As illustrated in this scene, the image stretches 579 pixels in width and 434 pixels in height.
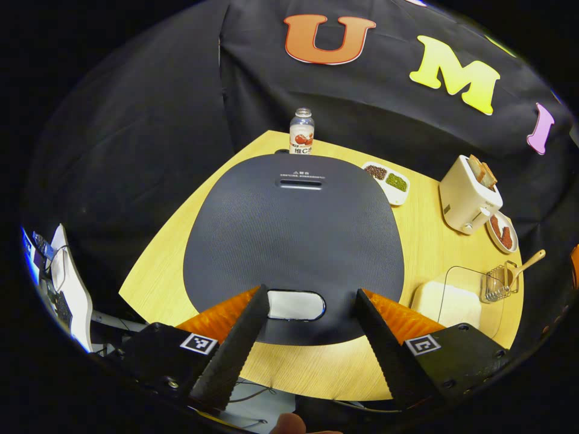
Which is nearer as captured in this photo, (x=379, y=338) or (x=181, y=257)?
(x=379, y=338)

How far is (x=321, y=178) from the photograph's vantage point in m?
0.207

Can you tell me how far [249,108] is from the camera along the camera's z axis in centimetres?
67.2

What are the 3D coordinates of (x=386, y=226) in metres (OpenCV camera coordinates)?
(0.094, 0.010, 0.171)

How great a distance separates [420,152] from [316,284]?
2.250 feet

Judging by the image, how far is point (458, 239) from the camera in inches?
13.68

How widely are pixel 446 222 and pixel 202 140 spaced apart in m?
0.930

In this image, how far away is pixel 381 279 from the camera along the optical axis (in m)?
0.143

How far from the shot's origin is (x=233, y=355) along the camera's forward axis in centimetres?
7.2

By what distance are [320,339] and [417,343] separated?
3.35 inches

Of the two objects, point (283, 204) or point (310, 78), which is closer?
point (283, 204)

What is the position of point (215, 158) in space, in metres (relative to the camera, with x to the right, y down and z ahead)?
(-0.353, -0.306, 0.812)

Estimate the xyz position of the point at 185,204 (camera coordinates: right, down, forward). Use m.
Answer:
(-0.262, -0.037, 0.432)

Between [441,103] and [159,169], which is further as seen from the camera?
[159,169]

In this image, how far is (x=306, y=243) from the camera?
166 mm

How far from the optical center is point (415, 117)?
460 millimetres

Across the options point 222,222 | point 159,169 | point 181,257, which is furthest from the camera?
point 159,169

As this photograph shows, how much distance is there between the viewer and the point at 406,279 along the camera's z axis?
29.8 centimetres

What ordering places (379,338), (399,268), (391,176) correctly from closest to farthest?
(379,338), (399,268), (391,176)

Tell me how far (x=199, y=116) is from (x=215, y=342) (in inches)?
32.49

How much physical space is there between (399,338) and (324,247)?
0.348 ft

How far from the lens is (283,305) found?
0.138 metres

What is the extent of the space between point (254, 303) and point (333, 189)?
0.147 meters
